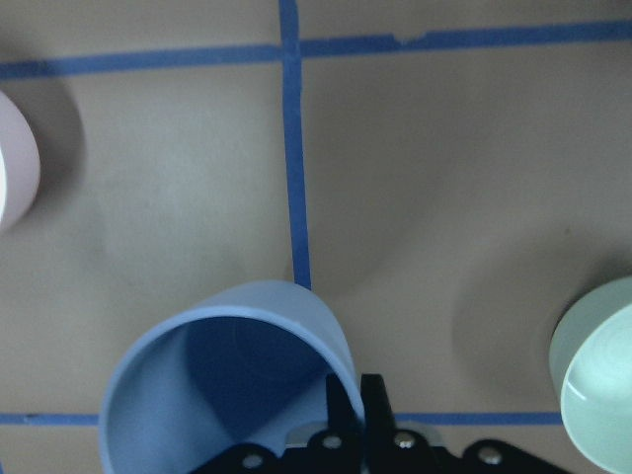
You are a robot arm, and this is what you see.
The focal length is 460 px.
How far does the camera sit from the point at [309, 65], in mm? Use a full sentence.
Measured from the camera, the point at [309, 65] is 243 mm away.
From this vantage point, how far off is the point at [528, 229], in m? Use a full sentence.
The range from the camera to the point at [528, 229] is 0.265 m.
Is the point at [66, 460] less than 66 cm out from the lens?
Yep
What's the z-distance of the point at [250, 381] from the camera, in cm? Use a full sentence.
The camera is separated from the point at [250, 381] by 25.2 cm.
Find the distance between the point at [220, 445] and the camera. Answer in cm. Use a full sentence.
In camera coordinates, the point at [220, 445] has a depth of 20.1 cm.
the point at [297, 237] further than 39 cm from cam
Nope
